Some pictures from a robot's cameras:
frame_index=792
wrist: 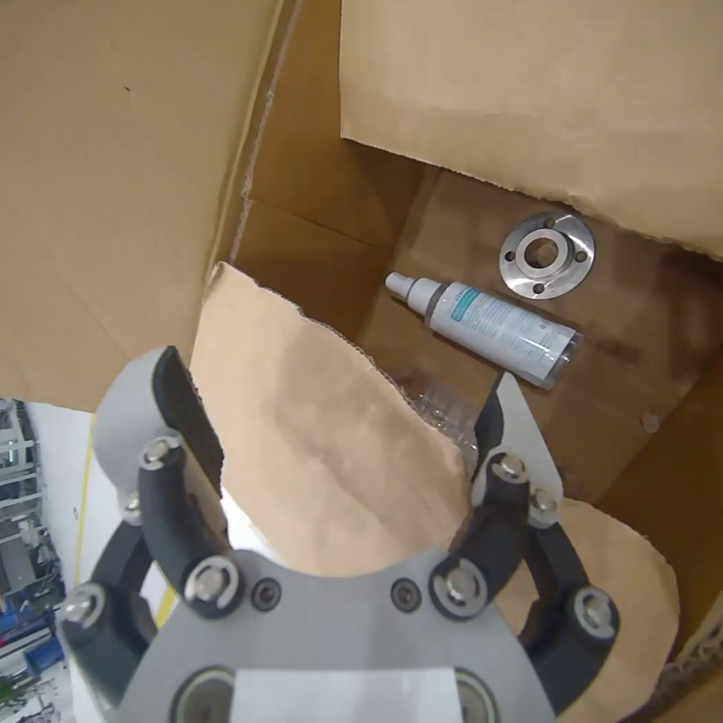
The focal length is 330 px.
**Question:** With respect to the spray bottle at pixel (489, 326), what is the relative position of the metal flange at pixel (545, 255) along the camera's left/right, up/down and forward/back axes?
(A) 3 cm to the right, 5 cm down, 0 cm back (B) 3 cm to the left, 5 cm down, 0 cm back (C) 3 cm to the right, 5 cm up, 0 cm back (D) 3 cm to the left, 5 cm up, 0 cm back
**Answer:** (C) 3 cm to the right, 5 cm up, 0 cm back

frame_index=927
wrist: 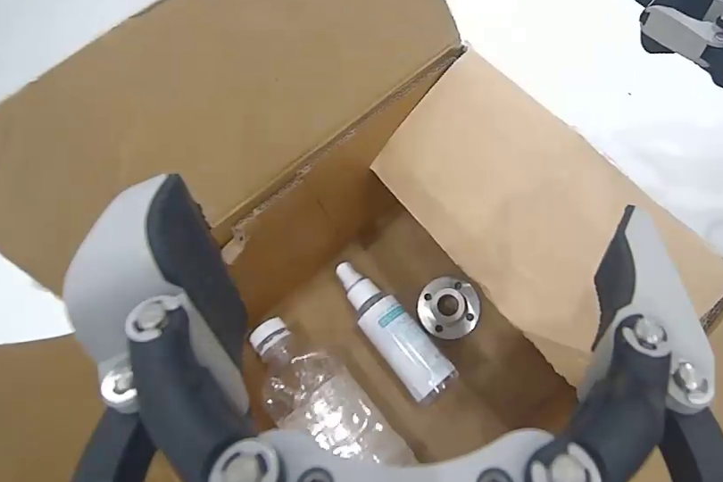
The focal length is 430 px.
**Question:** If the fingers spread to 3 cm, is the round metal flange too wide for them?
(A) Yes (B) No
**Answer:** (A) Yes

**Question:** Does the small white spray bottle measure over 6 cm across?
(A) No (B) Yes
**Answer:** (A) No

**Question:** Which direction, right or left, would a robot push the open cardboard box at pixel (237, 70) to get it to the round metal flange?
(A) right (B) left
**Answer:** (A) right

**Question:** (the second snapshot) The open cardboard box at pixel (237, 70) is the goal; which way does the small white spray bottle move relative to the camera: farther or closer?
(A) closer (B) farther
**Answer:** (A) closer

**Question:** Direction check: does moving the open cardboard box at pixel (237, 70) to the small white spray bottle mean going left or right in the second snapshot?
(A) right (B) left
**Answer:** (A) right

